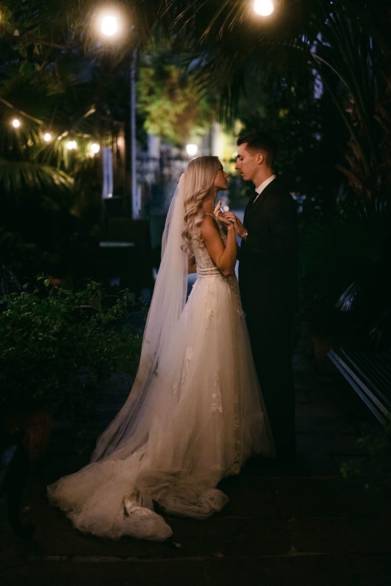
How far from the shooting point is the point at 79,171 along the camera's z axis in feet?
42.7

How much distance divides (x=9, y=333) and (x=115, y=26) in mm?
2779

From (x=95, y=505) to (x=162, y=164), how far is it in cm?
2273

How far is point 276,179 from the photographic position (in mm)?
4145

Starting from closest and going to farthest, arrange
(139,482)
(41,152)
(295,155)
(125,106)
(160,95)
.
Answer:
(139,482) < (295,155) < (41,152) < (125,106) < (160,95)

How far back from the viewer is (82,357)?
4148 millimetres

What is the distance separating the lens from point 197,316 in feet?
13.6

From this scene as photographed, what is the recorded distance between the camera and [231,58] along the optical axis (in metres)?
6.39

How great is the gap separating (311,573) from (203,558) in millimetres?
508

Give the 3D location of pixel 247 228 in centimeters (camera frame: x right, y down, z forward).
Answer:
(33, -42, 426)

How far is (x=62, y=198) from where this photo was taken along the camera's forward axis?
37.1 ft

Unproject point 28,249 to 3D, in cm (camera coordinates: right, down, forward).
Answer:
(-209, -55, 826)

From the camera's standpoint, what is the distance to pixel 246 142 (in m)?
4.16

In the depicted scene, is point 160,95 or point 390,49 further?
point 160,95

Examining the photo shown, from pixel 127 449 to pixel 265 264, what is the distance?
1427 mm

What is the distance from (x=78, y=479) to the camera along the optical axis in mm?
3760

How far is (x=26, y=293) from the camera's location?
4.21 meters

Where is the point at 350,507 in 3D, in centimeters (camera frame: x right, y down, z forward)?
(86, 119, 367)

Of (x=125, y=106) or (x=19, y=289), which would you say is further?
(x=125, y=106)

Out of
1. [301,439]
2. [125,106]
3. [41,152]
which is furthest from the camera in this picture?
[125,106]

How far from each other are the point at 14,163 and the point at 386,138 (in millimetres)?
5121

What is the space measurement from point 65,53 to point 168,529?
8.76 m

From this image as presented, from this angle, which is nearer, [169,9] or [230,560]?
[230,560]
